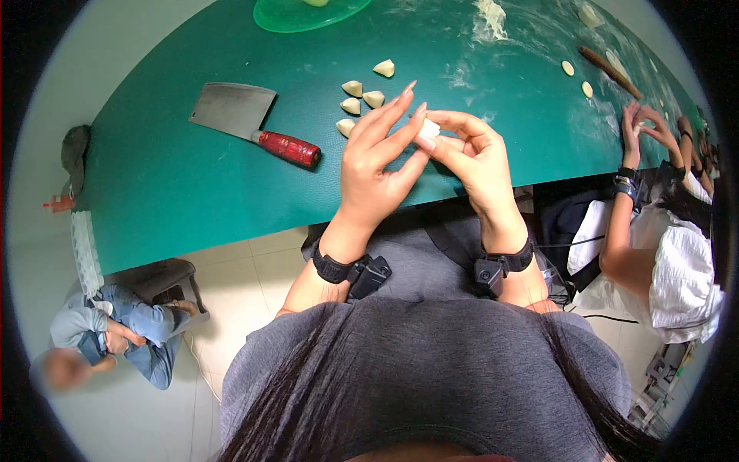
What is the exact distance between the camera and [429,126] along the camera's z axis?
0.712ft

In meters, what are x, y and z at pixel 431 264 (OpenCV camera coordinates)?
(0.092, 0.049, 0.333)

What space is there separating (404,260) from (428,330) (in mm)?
145

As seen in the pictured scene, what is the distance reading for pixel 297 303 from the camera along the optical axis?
0.326m

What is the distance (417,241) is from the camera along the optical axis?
45.1 centimetres

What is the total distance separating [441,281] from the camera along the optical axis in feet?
1.066

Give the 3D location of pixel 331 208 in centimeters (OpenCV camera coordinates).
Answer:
(-4.8, -3.0, 30.8)

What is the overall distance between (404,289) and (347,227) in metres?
0.133

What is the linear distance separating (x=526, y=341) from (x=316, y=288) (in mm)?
264

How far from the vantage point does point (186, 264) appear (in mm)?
1009

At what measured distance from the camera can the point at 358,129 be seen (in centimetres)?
22.6

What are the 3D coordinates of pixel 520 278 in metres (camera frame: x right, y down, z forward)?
(0.198, 0.062, 0.258)

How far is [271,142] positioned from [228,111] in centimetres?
12.5

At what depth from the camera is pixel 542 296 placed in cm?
26.6

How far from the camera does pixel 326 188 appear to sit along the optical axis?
0.304m

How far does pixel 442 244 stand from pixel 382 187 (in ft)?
0.787

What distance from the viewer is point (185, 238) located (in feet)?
1.094

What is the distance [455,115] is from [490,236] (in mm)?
143
